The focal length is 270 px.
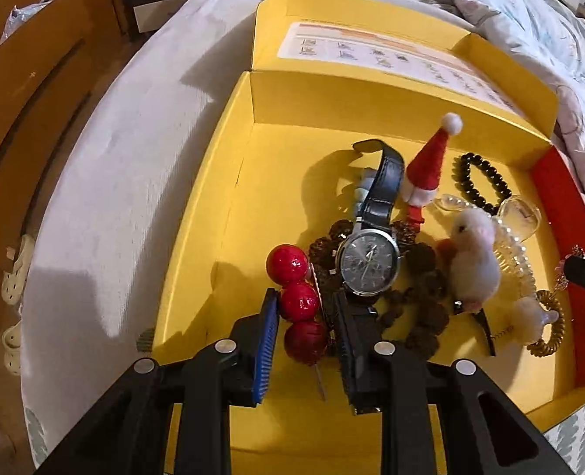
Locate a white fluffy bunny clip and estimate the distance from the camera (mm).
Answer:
(472, 257), 125 mm

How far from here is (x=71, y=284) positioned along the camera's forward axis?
0.147 meters

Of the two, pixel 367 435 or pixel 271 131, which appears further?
pixel 271 131

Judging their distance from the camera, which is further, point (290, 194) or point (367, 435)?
point (290, 194)

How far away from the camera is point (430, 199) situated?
17.2 cm

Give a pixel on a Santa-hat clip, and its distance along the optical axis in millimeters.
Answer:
[424, 162], 159 millimeters

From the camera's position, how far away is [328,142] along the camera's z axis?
21.3 centimetres

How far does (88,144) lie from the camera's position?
0.211m

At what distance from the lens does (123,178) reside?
0.182 m

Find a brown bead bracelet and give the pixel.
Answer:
(424, 307)

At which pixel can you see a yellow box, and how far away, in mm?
(212, 188), 142 mm

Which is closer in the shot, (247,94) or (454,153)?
(247,94)

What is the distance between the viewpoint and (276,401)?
0.129 m

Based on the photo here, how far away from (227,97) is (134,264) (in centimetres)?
16.0

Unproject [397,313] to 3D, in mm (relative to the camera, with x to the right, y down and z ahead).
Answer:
(60, 45, 144)

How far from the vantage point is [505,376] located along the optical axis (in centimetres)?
12.6

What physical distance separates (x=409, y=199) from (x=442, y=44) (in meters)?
0.362

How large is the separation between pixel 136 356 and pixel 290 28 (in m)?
0.361

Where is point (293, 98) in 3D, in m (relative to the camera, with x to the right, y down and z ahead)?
(0.000, -0.112, 0.199)

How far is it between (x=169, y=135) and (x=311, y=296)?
0.175 metres

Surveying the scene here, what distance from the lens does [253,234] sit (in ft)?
0.569

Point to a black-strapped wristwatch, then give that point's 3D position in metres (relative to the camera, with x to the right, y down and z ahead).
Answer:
(369, 261), at (0.042, 0.013, 0.144)
